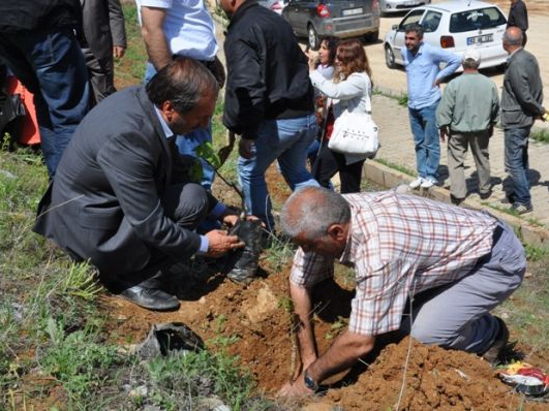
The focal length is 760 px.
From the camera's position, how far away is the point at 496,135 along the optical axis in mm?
11297

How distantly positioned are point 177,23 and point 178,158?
1.20 meters

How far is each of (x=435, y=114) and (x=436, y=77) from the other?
2.49 feet

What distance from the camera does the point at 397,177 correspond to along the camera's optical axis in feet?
30.5

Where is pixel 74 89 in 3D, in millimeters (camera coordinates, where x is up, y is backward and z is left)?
(795, -5175, 1364)

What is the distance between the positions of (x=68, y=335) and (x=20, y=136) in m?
3.70

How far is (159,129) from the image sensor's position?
13.2ft

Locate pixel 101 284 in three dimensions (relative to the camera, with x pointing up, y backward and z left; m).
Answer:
(-0.46, -4.38, 1.00)

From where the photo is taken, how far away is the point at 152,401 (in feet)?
10.9

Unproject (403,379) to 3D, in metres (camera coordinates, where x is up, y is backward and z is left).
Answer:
(-0.84, -3.65, -0.63)

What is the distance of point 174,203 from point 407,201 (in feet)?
4.32

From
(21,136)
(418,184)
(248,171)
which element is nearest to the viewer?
(248,171)

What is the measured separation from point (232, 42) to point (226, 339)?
6.99ft

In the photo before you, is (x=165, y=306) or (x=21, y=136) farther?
(x=21, y=136)

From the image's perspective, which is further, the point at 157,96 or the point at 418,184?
the point at 418,184

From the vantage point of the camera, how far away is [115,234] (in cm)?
421

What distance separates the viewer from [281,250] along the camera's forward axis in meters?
5.23

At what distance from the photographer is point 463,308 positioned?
4015 millimetres

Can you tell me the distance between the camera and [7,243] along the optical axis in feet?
15.5

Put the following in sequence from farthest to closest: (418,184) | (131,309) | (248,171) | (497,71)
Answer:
1. (497,71)
2. (418,184)
3. (248,171)
4. (131,309)

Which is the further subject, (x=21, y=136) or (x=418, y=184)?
(x=418, y=184)

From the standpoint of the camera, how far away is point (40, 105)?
17.5 ft

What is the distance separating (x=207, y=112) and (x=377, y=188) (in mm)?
5717
